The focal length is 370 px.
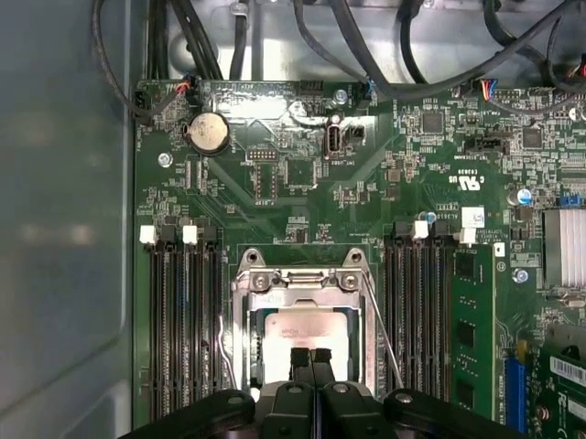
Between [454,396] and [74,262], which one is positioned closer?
[74,262]

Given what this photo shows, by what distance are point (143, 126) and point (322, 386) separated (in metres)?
0.157

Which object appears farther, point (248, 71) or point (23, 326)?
point (248, 71)

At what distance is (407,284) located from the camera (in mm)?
195

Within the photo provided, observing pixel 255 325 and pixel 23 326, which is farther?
pixel 255 325

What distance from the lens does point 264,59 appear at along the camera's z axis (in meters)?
0.213

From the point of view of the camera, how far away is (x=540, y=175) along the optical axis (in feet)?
0.668

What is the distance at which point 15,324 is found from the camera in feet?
0.355

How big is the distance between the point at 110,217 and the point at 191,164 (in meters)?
0.049

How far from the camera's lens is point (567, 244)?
0.192 m

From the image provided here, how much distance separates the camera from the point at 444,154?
20.2cm

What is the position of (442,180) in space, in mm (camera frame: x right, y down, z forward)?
(84, -24, 201)

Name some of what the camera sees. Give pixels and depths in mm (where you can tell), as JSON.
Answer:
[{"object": "green motherboard", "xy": [302, 182], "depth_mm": 197}, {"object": "small flat square cpu", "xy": [302, 324], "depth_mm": 187}, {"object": "thin bright wire lever", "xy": [385, 337]}]

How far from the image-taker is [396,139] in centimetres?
20.1

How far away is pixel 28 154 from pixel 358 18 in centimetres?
18.8

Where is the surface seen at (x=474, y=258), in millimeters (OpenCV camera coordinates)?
(89, 17, 176)

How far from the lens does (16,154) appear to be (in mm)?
110

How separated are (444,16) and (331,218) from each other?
0.144 metres
